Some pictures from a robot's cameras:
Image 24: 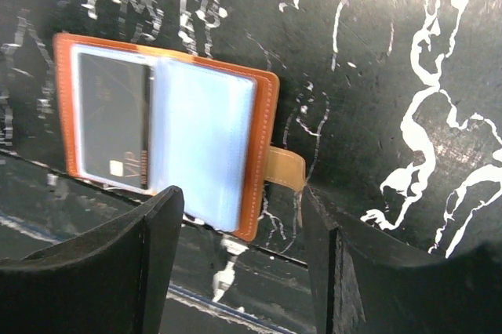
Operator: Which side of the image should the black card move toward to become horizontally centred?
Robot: Right
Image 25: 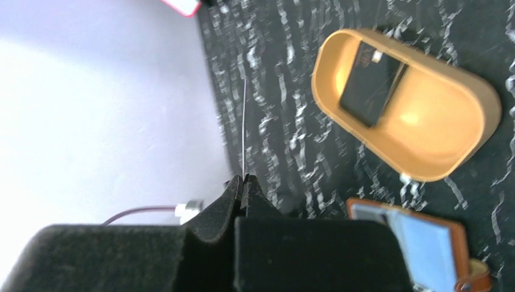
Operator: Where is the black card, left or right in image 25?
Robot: Right
